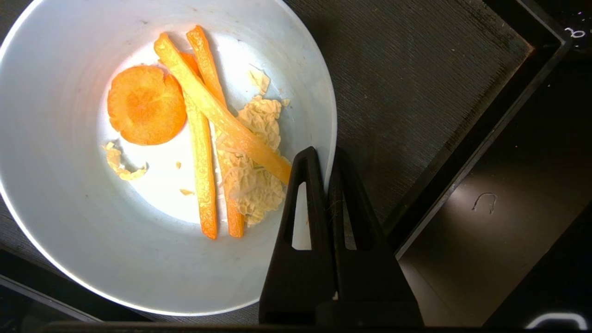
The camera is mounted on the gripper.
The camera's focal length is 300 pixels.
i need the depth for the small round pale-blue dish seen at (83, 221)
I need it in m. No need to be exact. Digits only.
0.13
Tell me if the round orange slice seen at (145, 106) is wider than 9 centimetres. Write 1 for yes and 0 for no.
0
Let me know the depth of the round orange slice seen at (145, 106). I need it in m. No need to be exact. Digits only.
0.14
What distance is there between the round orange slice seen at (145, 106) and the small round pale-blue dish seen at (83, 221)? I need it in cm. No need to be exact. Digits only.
6
